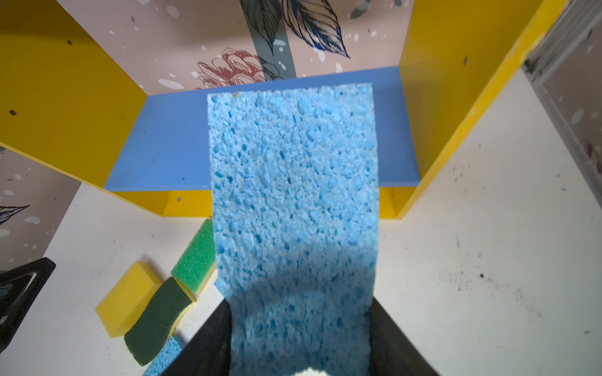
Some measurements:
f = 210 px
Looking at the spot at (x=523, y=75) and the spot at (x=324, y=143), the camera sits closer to the spot at (x=324, y=143).
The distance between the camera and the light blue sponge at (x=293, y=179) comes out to 8.6 cm.
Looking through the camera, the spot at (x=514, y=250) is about 33.5 cm away.
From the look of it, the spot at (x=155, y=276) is 41.2 cm from the camera.
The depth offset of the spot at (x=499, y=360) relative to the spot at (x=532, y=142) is -11.4 cm.
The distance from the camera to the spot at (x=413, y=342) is 31.1 cm.
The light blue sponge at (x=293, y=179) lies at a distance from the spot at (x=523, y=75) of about 66.0 cm.
